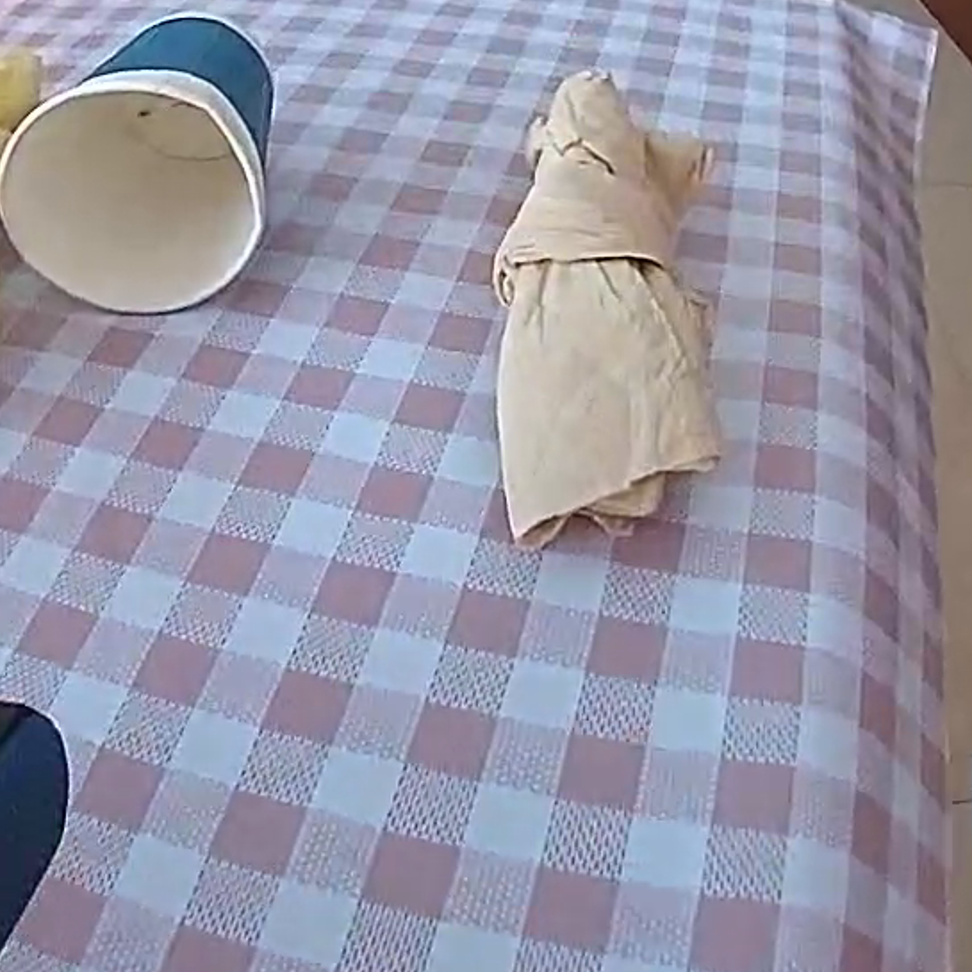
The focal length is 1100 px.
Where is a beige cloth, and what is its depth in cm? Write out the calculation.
Location: (603, 345)
Edges: (508, 311), (706, 304)
Apparent size = √((706 - 508)² + (311 - 304)²) = 198 px
Actual size ≈ 4.7 cm
Depth = focal length · actual size / apparent size = 1100 · 4.7 / 198 = 26.1 cm
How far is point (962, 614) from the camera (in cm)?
78.6
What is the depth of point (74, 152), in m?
0.270
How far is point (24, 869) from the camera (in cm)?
9.4
